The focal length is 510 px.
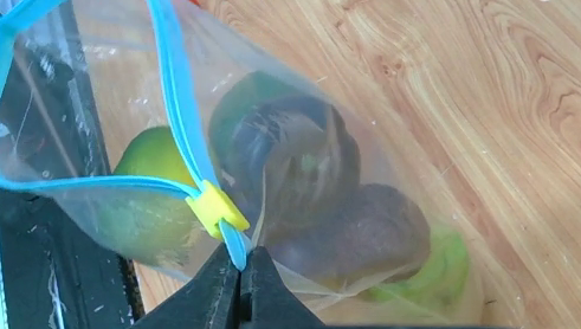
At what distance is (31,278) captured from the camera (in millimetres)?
447

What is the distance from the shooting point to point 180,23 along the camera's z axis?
0.543 feet

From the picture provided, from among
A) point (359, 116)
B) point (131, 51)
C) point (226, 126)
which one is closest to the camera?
point (226, 126)

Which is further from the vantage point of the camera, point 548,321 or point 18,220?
point 18,220

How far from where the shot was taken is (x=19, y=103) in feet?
0.606

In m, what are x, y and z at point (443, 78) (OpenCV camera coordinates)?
(0.125, -0.070, 0.429)

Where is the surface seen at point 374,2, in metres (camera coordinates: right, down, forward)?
(0.078, -0.150, 0.488)

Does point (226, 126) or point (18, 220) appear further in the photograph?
point (18, 220)

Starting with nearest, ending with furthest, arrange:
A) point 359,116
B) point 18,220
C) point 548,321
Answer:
point 548,321 < point 359,116 < point 18,220

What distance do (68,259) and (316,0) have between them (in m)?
0.342

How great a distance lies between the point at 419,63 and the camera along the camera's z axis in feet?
1.454

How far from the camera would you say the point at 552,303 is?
0.329 meters

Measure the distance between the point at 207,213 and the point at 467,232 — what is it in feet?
0.931

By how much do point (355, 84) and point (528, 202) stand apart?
0.171m

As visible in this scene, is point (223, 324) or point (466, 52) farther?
point (466, 52)

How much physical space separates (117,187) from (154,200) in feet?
0.040

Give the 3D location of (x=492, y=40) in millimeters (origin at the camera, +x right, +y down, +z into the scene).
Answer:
(166, -101, 432)

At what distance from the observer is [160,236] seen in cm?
16.5

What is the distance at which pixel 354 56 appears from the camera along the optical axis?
0.465 metres

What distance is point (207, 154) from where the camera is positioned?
14.0 centimetres

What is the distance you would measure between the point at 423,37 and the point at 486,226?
181mm

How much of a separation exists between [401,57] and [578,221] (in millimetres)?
193

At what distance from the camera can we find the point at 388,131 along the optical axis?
420 mm
